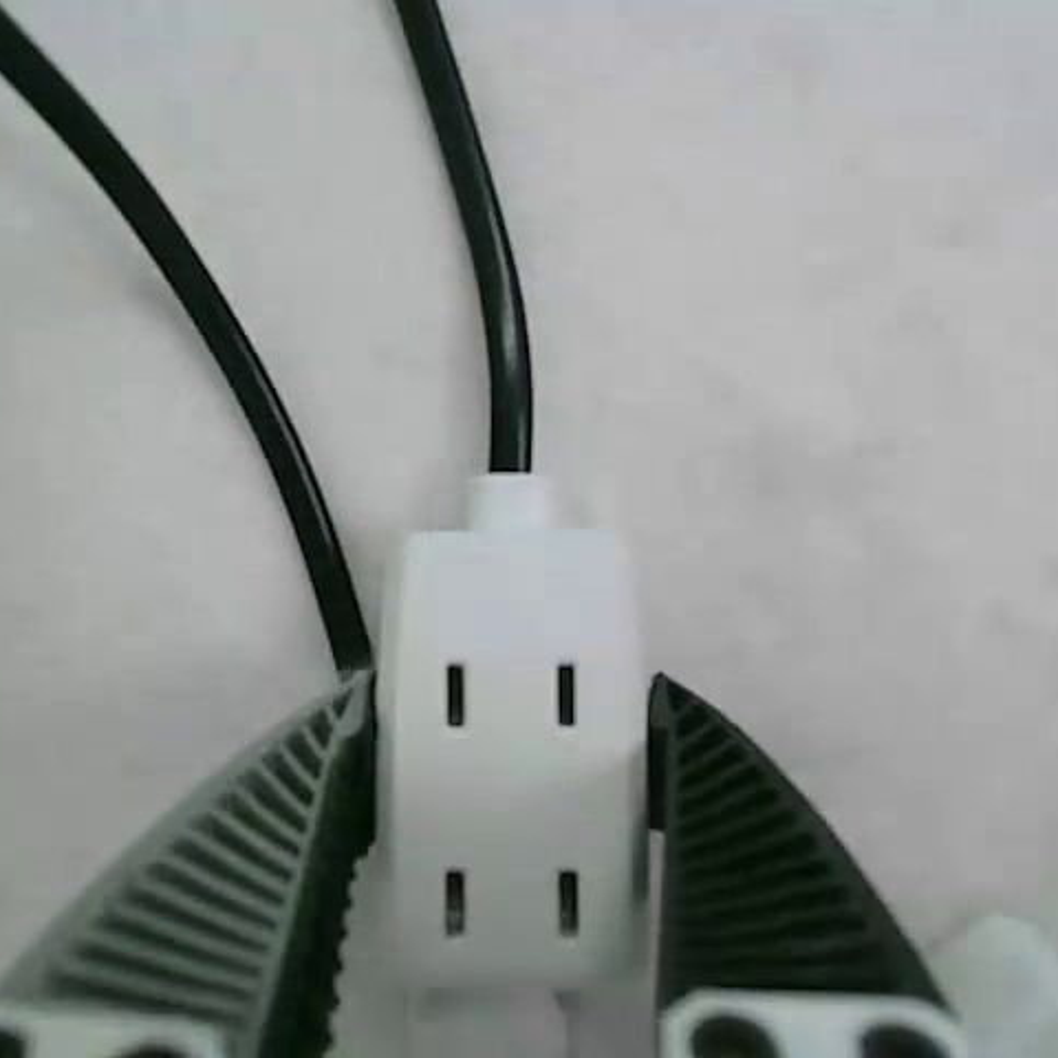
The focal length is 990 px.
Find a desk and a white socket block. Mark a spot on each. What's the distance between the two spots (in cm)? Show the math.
Desk: at (915, 331), depth ≈ 12.3 cm
White socket block: at (508, 772), depth ≈ 10.8 cm
Offset in the image plane ≈ 7.2 cm
Depth offset = 12.3 − 10.8 = 1.5 cm
Distance = √(offset in the image plane² + depth offset²) = √(7.2² + 1.5²) = 7.4 cm
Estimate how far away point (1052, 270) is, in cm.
12.1
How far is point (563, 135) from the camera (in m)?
0.124
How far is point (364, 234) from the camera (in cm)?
12.7
